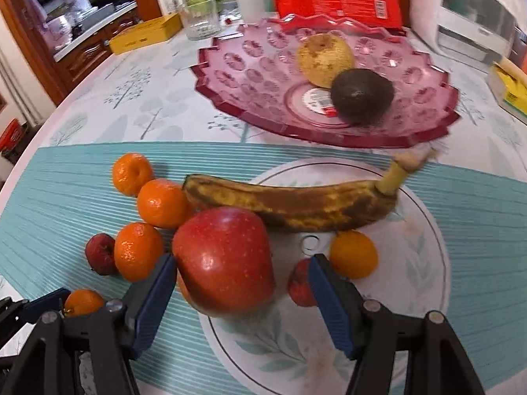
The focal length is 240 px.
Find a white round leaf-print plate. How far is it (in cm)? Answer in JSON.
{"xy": [412, 287], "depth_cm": 13.7}
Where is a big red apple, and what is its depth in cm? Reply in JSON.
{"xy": [226, 261], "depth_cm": 10.6}
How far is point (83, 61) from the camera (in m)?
1.054
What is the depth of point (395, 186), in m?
0.105
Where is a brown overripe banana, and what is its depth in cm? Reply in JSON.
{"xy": [292, 205], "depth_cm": 15.5}
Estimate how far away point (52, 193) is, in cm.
25.2
